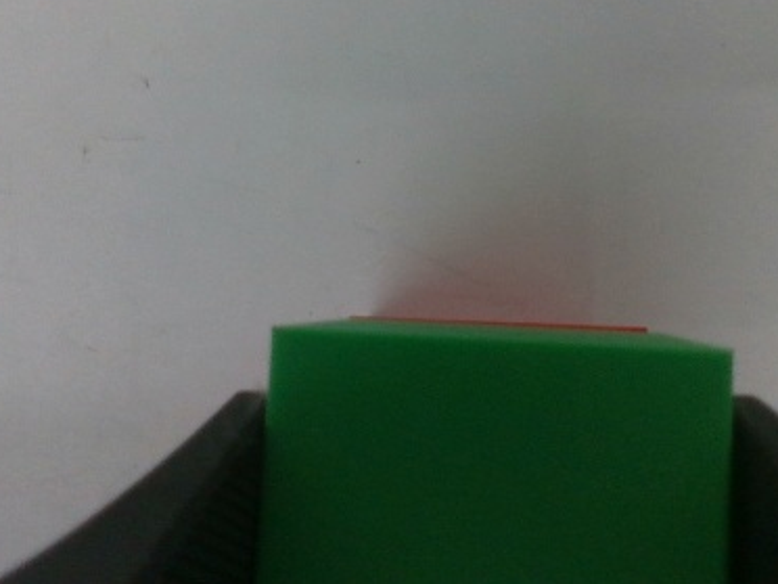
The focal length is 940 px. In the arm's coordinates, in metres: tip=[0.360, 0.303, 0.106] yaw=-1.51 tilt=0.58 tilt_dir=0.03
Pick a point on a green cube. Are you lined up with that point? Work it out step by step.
Green cube: at (498, 459)
Going straight down, the gripper lands at: (483, 469)
Offset right in the image ≈ 0.000 m
Offset up in the image ≈ 0.002 m
Image right, in the arm's axes = (cos(yaw), sin(yaw)) = (cos(-1.51), sin(-1.51)) = (0.061, -0.998)
Image up, in the arm's axes = (-sin(yaw), cos(yaw)) = (0.998, 0.061)
Move = offset right × image right + offset up × image up = 0.000 × (0.061, -0.998) + 0.002 × (0.998, 0.061) = (0.002, 0.000) m
New position = tip + move = (0.360, 0.303) + (0.002, 0.000) = (0.362, 0.303) m
Length of the move = √(0.002² + 0.000²) = 0.002 m
Lined up (within 0.02 m)? 0.002 < 0.02, so yes
